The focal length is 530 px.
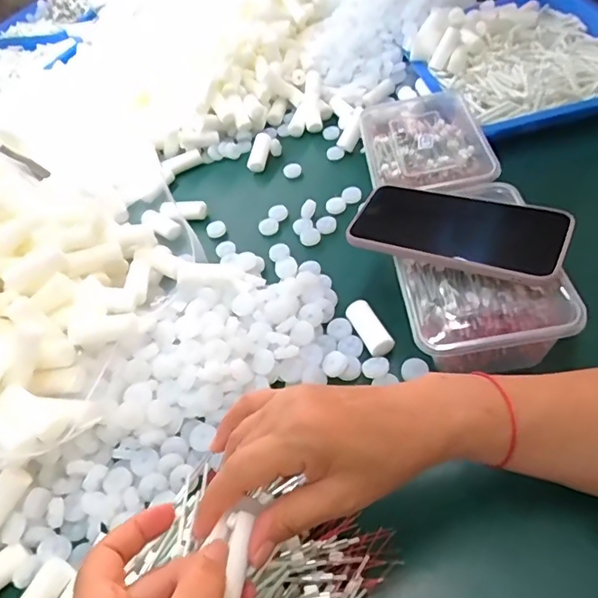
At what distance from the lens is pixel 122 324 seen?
0.41 meters

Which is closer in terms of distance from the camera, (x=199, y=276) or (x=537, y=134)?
(x=199, y=276)

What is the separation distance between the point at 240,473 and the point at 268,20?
72.0 cm

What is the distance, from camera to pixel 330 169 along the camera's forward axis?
0.62 metres

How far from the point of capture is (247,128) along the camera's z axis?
0.69 metres

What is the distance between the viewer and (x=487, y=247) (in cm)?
41.1

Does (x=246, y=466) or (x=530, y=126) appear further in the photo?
(x=530, y=126)

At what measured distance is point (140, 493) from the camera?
379mm

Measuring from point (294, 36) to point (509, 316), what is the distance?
0.63m

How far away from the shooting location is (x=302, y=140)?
0.69m

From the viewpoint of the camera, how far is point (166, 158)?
686 mm

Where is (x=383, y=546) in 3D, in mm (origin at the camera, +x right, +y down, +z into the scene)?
(52, 154, 329)

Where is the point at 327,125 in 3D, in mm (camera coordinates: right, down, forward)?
(36, -223, 679)

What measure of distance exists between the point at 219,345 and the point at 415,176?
0.792ft

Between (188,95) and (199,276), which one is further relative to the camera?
(188,95)

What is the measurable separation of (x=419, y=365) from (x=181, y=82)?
0.51m

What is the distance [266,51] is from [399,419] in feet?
2.07

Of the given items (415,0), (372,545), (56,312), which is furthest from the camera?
(415,0)

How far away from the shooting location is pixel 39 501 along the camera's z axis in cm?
37.3

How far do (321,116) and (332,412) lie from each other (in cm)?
51.4

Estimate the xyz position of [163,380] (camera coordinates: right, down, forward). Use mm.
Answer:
(-109, 66, 426)

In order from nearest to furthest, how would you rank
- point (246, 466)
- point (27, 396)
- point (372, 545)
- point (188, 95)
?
point (246, 466)
point (372, 545)
point (27, 396)
point (188, 95)

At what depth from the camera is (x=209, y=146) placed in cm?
68.8
